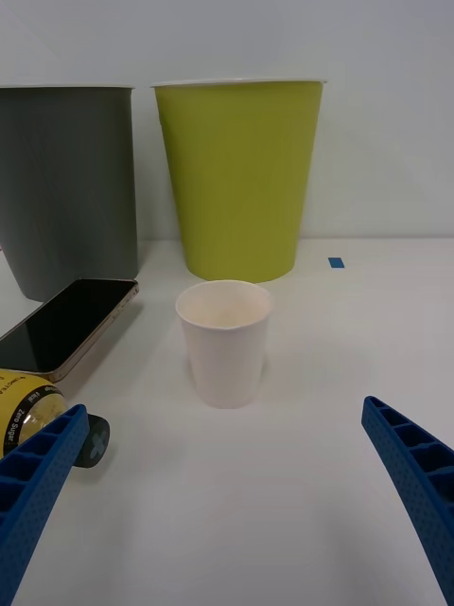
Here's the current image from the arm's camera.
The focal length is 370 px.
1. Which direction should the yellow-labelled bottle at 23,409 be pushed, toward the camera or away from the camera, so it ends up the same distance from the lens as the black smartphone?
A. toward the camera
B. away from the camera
B.
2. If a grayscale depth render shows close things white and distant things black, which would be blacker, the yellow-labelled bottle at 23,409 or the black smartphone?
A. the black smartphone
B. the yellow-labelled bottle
A.
